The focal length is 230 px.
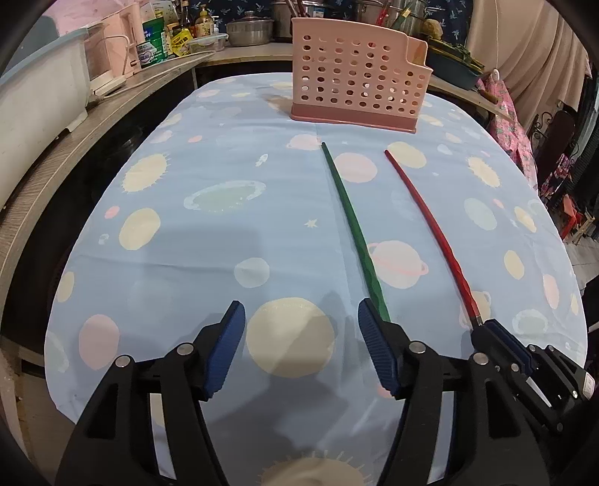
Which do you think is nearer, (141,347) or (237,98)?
(141,347)

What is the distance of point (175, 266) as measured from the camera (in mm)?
154

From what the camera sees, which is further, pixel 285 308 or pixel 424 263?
pixel 424 263

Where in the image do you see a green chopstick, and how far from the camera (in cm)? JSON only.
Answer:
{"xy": [350, 221], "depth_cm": 18.3}

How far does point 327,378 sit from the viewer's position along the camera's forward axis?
11.7cm

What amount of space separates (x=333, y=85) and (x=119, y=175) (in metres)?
0.30

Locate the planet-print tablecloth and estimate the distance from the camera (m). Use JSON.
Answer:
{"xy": [187, 261], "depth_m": 0.157}

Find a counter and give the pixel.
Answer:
[93, 111]

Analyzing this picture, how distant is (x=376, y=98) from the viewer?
0.25m

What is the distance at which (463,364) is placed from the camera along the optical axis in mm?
63

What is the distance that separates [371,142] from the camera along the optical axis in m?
0.25

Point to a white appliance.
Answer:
(37, 93)

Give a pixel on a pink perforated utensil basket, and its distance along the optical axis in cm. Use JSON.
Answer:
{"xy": [356, 86], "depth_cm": 23.4}

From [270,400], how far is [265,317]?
53 mm

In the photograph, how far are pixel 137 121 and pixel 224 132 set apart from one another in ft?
1.22

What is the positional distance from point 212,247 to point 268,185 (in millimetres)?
77

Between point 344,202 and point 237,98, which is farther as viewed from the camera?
point 237,98

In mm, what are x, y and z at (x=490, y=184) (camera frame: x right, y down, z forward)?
(265, -81, 231)

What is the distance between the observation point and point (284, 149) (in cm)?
23.6

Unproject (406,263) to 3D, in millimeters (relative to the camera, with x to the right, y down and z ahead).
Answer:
(81, 16, 162)

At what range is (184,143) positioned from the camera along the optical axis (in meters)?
0.25

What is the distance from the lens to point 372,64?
0.21 m

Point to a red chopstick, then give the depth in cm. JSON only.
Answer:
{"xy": [430, 224], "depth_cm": 18.5}
